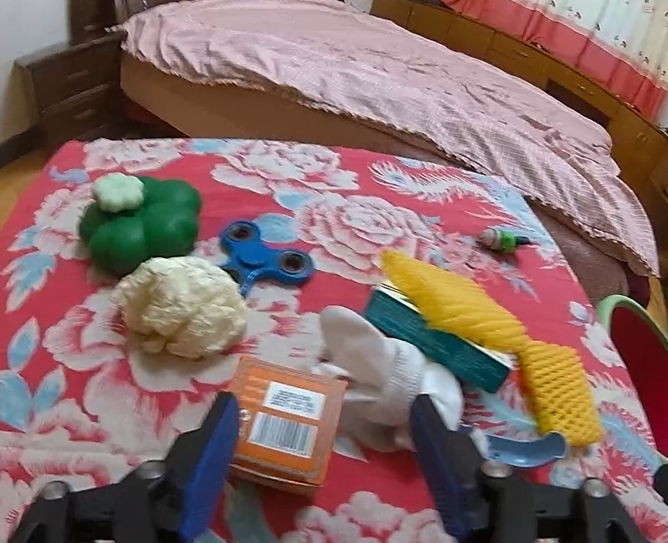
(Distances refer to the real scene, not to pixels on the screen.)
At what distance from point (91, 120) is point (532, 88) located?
87.67 inches

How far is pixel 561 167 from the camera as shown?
0.64 meters

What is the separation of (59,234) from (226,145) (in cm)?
19.0

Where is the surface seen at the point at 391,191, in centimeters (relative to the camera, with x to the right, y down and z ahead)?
(5.5, -7.9, 33.9)

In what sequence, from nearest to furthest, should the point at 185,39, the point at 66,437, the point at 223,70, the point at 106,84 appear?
the point at 66,437 < the point at 223,70 < the point at 185,39 < the point at 106,84

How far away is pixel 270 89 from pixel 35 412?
0.88 m

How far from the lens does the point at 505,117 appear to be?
2.929ft

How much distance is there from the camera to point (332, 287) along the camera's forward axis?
0.24 metres

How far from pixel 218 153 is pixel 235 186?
0.209 feet

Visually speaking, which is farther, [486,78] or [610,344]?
[486,78]

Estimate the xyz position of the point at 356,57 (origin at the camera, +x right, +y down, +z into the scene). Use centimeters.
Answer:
(7.9, -72.9, 106.1)

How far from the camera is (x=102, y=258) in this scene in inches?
7.74

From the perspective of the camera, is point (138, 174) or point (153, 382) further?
point (138, 174)

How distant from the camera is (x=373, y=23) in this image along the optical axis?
6.055 ft

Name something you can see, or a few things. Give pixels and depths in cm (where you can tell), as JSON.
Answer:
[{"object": "red floral tablecloth", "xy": [43, 366], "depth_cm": 15.3}, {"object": "yellow foam net", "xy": [444, 296]}, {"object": "orange box", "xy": [284, 430], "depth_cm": 11.8}, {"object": "pink cover", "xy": [363, 63], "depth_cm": 92.5}, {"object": "white crumpled cloth", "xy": [386, 372], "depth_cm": 15.7}, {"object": "teal carton", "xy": [439, 343], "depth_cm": 18.1}]

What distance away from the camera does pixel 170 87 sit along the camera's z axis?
101.7 cm

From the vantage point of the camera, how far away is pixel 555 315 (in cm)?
26.9

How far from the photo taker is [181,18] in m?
1.12
